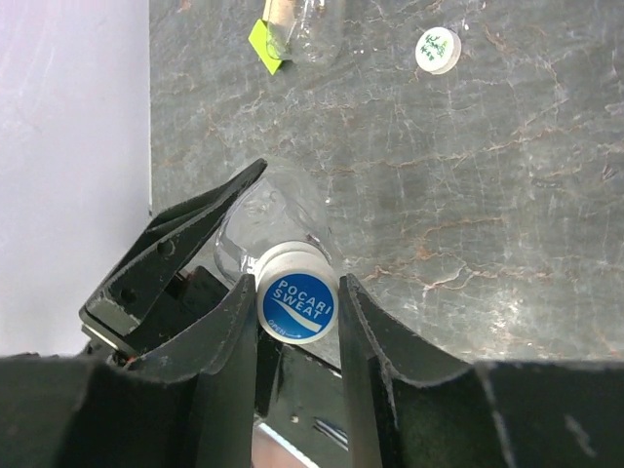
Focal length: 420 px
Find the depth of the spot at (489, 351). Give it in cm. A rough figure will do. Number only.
30

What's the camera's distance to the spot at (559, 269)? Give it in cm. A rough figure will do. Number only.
27

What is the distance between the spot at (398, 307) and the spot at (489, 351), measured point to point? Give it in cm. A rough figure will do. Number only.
8

